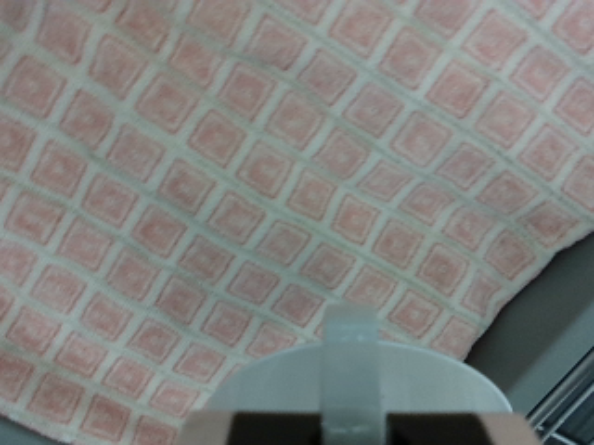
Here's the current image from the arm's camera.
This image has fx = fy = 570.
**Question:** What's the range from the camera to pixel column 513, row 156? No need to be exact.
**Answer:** 22 cm.

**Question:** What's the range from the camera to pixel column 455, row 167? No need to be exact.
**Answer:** 22 cm.

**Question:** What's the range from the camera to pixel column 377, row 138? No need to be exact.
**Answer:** 22 cm.

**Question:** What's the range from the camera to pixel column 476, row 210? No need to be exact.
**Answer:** 24 cm.

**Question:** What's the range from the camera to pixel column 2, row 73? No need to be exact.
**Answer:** 21 cm.

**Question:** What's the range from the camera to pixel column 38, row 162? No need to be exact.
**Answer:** 22 cm.

